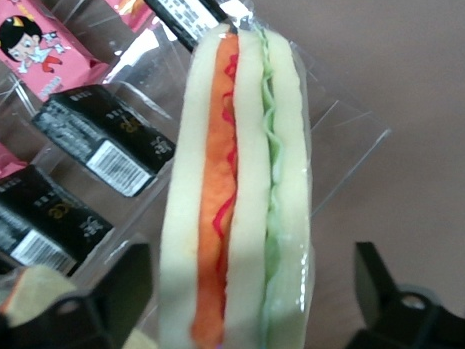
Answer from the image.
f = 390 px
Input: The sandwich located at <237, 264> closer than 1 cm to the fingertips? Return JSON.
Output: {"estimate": false}
